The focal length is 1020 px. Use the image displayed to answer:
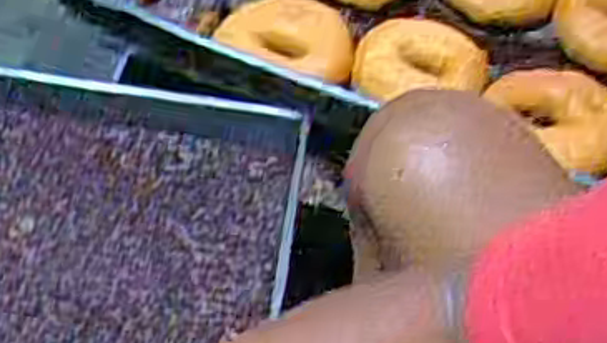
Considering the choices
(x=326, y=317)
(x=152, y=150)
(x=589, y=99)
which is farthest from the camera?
(x=589, y=99)

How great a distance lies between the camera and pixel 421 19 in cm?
79.0

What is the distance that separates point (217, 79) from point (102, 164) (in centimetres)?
17.3

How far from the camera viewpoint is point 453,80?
75.9 cm

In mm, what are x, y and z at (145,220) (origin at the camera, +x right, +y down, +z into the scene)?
(-97, 30, 621)

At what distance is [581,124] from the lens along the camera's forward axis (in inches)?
27.91

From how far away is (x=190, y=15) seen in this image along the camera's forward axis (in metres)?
0.814

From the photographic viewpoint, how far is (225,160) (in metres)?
0.651

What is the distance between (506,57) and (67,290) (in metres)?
0.395

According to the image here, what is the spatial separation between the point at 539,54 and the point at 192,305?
0.372 metres

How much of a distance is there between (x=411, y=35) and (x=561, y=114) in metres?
0.128

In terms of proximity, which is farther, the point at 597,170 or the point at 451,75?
the point at 451,75

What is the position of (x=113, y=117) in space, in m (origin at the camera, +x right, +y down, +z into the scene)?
(-0.126, -0.036, 0.677)

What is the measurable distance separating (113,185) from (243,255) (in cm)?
9.7

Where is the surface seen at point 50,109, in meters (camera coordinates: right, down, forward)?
(-0.167, -0.041, 0.673)

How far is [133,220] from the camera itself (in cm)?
62.2

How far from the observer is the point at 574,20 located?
80.9cm

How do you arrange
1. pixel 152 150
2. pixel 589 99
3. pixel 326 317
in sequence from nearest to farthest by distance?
pixel 326 317, pixel 152 150, pixel 589 99

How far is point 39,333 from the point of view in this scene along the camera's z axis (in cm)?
57.0

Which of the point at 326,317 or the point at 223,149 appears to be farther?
the point at 223,149

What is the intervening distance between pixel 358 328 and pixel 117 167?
0.877 feet

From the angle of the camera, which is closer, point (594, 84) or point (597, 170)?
point (597, 170)

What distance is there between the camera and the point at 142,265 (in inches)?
23.66
